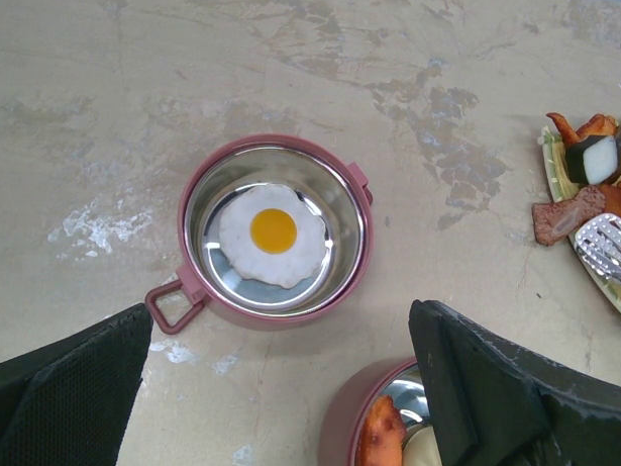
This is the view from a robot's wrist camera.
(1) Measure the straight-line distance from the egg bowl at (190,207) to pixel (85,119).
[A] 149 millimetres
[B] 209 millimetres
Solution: A
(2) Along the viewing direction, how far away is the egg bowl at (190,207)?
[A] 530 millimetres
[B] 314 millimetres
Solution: B
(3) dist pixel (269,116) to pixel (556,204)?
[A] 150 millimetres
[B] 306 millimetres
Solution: B
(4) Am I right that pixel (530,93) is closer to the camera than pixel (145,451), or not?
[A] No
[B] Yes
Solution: A
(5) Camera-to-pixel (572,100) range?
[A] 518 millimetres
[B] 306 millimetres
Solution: A
